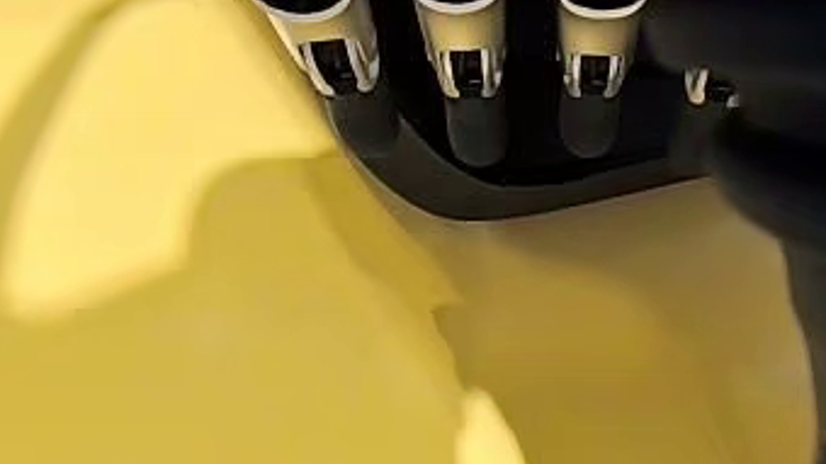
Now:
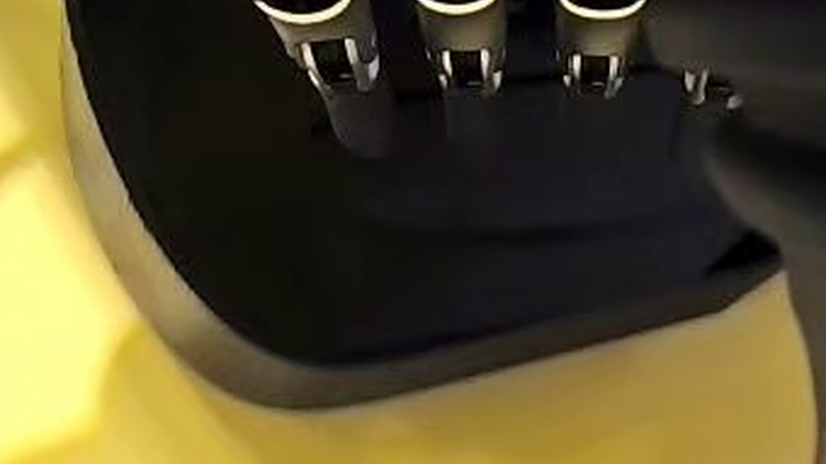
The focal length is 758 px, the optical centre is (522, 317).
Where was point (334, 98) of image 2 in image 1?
on the gripper
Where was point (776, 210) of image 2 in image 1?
on the gripper
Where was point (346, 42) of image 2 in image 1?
on the gripper
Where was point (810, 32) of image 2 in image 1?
on the gripper
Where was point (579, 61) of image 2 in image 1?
on the gripper
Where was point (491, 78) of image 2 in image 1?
on the gripper
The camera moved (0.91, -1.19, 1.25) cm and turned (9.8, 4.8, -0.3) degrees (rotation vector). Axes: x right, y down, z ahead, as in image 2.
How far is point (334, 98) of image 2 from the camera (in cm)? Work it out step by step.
Match in image 1: it moves with the camera, so can't triangulate
Depth ≈ 16.2 cm
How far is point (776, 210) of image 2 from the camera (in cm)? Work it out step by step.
Match in image 1: it moves with the camera, so can't triangulate
Depth ≈ 6.2 cm
